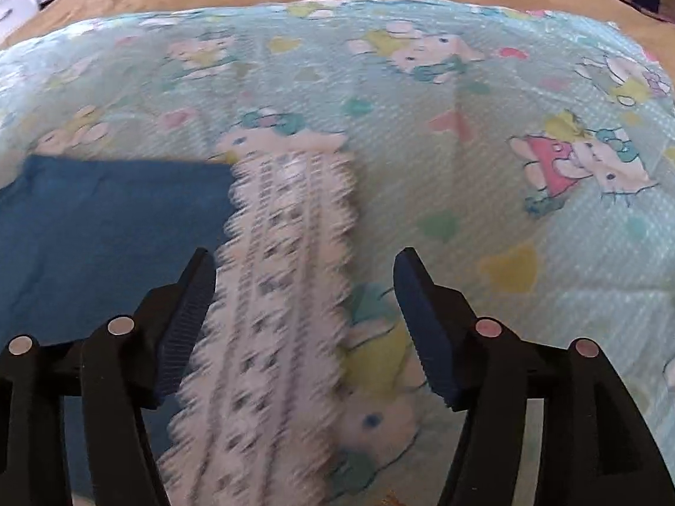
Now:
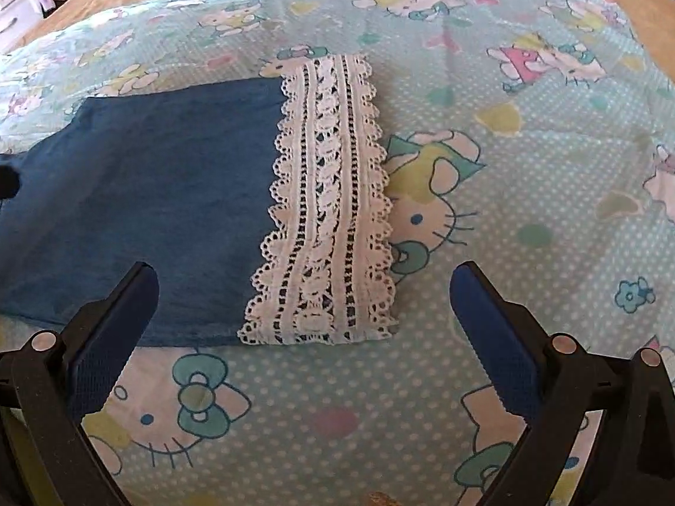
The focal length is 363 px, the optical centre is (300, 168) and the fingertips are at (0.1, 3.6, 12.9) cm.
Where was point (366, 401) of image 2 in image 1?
out of view
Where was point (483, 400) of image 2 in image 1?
out of view
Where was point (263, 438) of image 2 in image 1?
out of view
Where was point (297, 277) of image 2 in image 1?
[208, 481]
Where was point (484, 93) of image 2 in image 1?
[498, 217]
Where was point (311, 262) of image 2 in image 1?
[224, 470]
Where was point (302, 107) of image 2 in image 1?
[251, 230]
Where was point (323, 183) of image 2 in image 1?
[253, 357]
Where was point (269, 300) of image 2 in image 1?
[177, 495]
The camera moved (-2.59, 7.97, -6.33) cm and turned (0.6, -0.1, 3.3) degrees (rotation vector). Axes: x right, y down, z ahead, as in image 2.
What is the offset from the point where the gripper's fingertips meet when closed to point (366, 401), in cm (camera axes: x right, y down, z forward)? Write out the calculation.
In image 1: out of view, so can't triangulate
Depth ≈ 12.6 cm
Right of the camera ≈ 2.7 cm
Down from the camera ≈ 9.6 cm
Offset = (right, down, depth) − fingertips = (2.7, 9.6, 12.6) − (0.1, 3.6, 12.9) = (2.6, 6.0, -0.3) cm
Is that point where the fingertips would close? no
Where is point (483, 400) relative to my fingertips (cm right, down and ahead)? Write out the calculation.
In image 1: out of view, so can't triangulate
Depth ≈ 11.2 cm
Right of the camera ≈ 7.5 cm
Down from the camera ≈ 9.5 cm
Offset = (right, down, depth) − fingertips = (7.5, 9.5, 11.2) − (0.1, 3.6, 12.9) = (7.4, 5.9, -1.7) cm
Is that point where the fingertips would close? no
